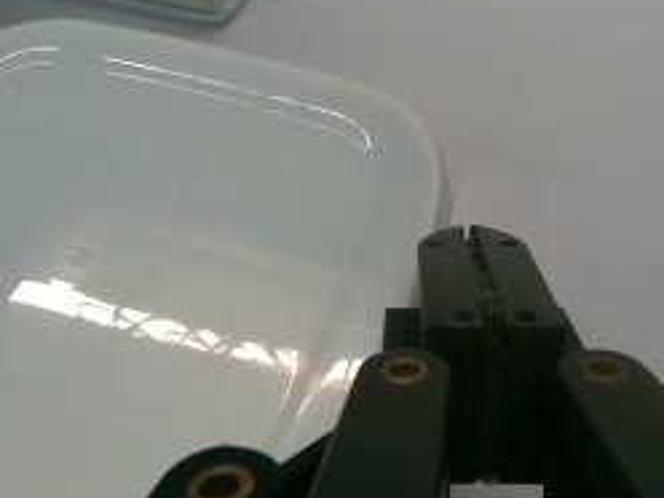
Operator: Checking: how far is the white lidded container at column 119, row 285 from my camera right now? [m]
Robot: 0.189 metres.
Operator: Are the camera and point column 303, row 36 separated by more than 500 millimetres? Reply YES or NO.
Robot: NO.
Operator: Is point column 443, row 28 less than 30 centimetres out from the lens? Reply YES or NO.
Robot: YES.
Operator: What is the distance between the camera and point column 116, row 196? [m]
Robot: 0.204 metres.
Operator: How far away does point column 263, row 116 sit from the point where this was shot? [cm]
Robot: 20.1 centimetres.
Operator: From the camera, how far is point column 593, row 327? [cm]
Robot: 15.8 centimetres.
